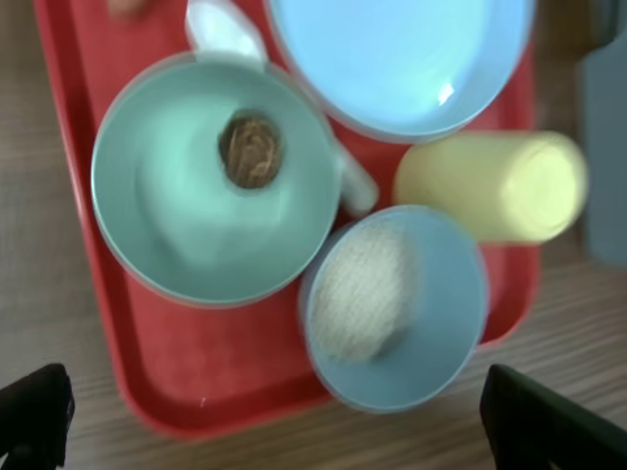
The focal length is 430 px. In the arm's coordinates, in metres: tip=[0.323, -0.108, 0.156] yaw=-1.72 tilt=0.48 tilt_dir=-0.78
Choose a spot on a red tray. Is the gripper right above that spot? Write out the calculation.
Red tray: at (214, 372)
Going straight down, the gripper lands at: (202, 279)
Gap right in the image ~ 0.011 m
Gap up in the image ~ -0.063 m
Image right, in the arm's axes = (cos(yaw), sin(yaw)) = (cos(-1.72), sin(-1.72)) = (-0.149, -0.989)
Image up, in the arm's axes = (-sin(yaw), cos(yaw)) = (0.989, -0.149)
Move = gap right * image right + gap up * image up = 0.011 * (-0.149, -0.989) + (-0.063) * (0.989, -0.149) = (-0.064, -0.001) m
Target = tip + move = (0.323, -0.108) + (-0.064, -0.001) = (0.259, -0.109) m
Length of the move = sqrt((-0.064)**2 + (-0.001)**2) = 0.064 m
Lined up (within 0.02 m)? 0.064 >= 0.02, so no
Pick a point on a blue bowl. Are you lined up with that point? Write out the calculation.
Blue bowl: at (388, 384)
Going straight down, the gripper lands at: (202, 279)
Gap right in the image ~ 0.116 m
Gap up in the image ~ -0.071 m
Image right, in the arm's axes = (cos(yaw), sin(yaw)) = (cos(-1.72), sin(-1.72)) = (-0.149, -0.989)
Image up, in the arm's axes = (-sin(yaw), cos(yaw)) = (0.989, -0.149)
Move = gap right * image right + gap up * image up = 0.116 * (-0.149, -0.989) + (-0.071) * (0.989, -0.149) = (-0.088, -0.104) m
Target = tip + move = (0.323, -0.108) + (-0.088, -0.104) = (0.235, -0.212) m
Length of the move = sqrt((-0.088)**2 + (-0.104)**2) = 0.136 m
Lined up (within 0.02 m)? 0.136 >= 0.02, so no
